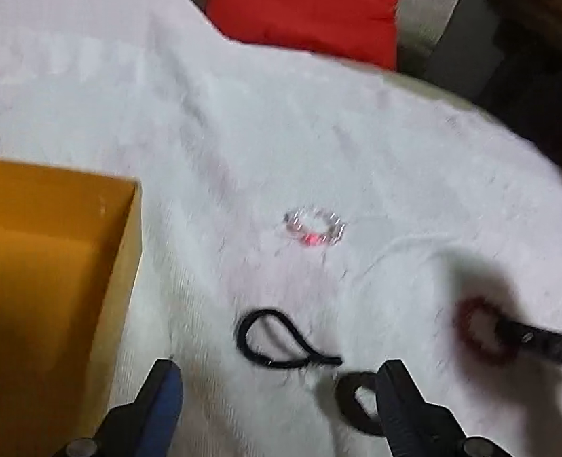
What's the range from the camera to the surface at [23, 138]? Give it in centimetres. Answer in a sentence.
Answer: The camera is separated from the surface at [23, 138] by 32.1 centimetres.
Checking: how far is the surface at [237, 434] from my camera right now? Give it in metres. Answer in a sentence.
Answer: The distance from the camera to the surface at [237, 434] is 0.200 metres.
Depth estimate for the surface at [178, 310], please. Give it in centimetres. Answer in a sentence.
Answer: The surface at [178, 310] is at a depth of 24.5 centimetres.
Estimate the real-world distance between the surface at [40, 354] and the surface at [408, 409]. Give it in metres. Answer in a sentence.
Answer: A string stretched from the surface at [40, 354] to the surface at [408, 409] would measure 0.194 metres.
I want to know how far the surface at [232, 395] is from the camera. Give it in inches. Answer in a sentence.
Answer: The camera sees the surface at [232, 395] at a depth of 8.5 inches.
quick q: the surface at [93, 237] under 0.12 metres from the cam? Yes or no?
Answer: No
